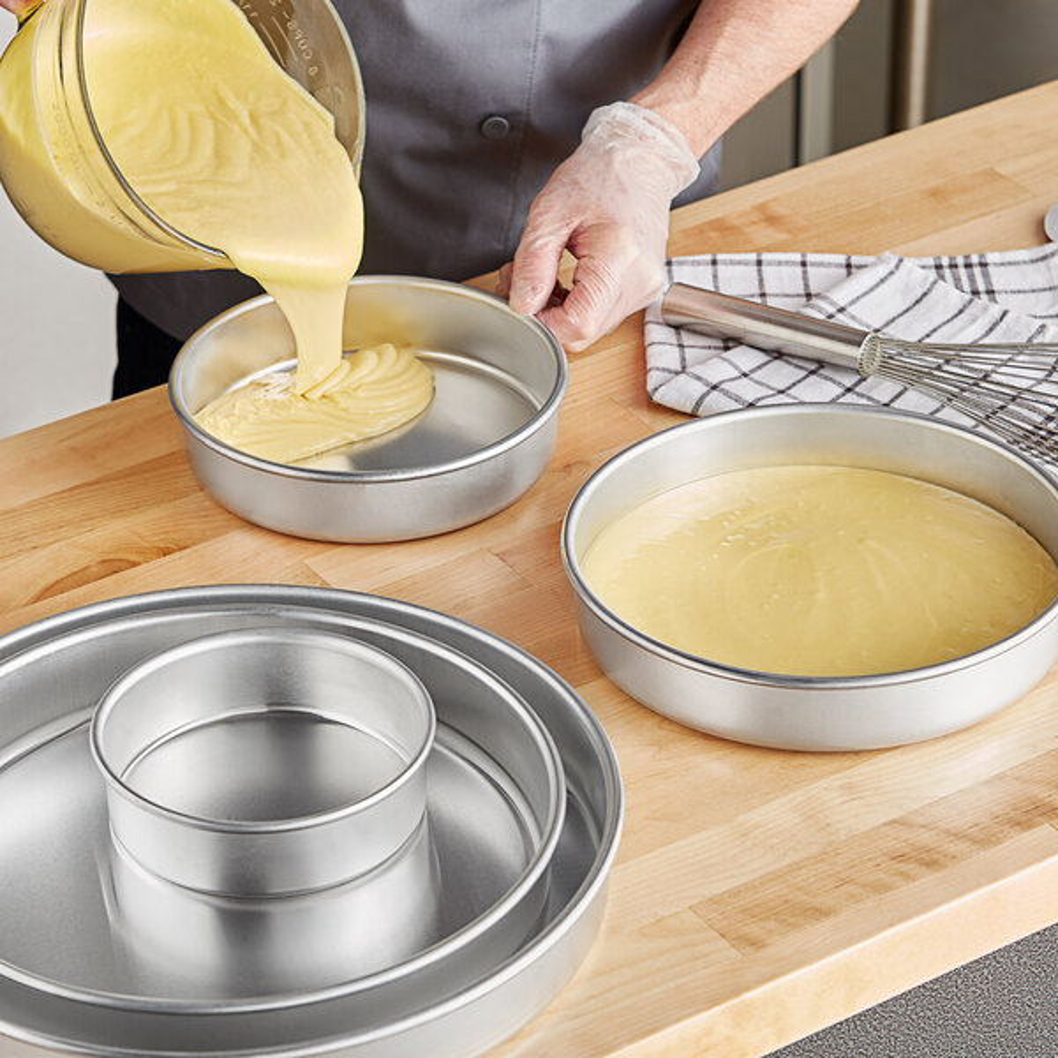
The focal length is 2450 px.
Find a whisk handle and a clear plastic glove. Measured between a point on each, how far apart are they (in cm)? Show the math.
Whisk handle: at (762, 325), depth: about 136.8 cm
Clear plastic glove: at (602, 224), depth: about 139.1 cm
Difference in the image plane: about 10.7 cm
Depth difference = 139.1 - 136.8 = 2.3 cm
Straight-line distance = sqrt(difference in the image plane^2 + depth difference^2) = sqrt(10.7^2 + 2.3^2) = 10.9 cm
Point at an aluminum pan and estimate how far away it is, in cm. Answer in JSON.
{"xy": [402, 459], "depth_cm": 131.0}
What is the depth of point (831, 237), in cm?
149.8
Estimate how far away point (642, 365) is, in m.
1.391
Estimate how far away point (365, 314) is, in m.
1.393
